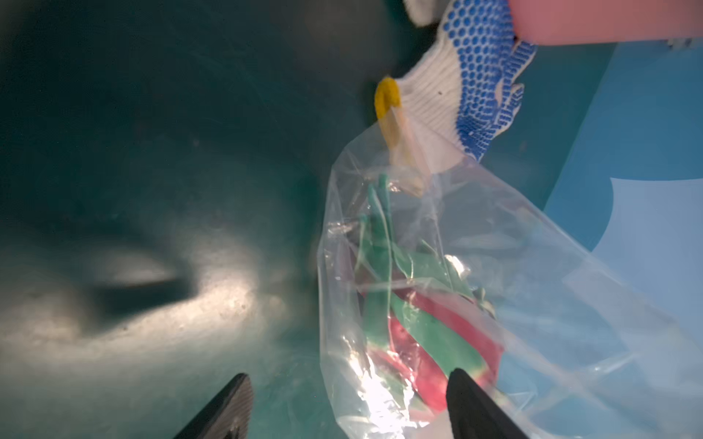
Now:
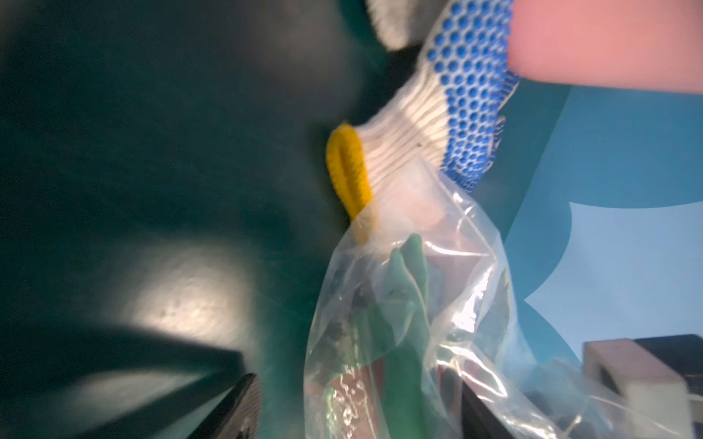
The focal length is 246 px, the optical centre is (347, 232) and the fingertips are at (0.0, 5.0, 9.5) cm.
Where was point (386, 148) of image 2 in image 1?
[416, 94]
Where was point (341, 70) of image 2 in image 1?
[386, 42]
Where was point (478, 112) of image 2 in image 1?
[483, 64]
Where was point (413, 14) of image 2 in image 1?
[434, 1]
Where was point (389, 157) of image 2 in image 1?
[418, 101]
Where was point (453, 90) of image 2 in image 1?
[463, 49]
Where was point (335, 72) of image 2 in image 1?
[382, 44]
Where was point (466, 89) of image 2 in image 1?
[472, 48]
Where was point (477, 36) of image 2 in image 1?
[477, 9]
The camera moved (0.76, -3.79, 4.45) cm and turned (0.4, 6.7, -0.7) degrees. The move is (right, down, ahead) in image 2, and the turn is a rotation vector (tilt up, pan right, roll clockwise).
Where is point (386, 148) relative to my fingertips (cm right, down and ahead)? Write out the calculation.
Same point in image 1: (416, 94)
Lens distortion: small, but non-square pixels can throw off triangulation
Depth by eye ≈ 9.1 cm
Right of the camera ≈ 1.5 cm
Down from the camera ≈ -2.9 cm
From the fingertips = (right, down, depth) - fingertips = (1.5, -2.9, 9.1) - (0.0, 5.0, 9.5) = (1.5, -7.9, -0.4) cm
If I closed now, would that point be between the fingertips? no
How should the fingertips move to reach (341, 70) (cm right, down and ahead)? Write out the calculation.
Same point in image 1: (386, 42)
Lens distortion: small, but non-square pixels can throw off triangulation
Depth by eye ≈ 7.9 cm
Right of the camera ≈ -0.2 cm
Down from the camera ≈ -4.9 cm
From the fingertips = (right, down, depth) - fingertips = (-0.2, -4.9, 7.9) - (0.0, 5.0, 9.5) = (-0.2, -9.9, -1.6) cm
If I closed now, would that point be between the fingertips? no
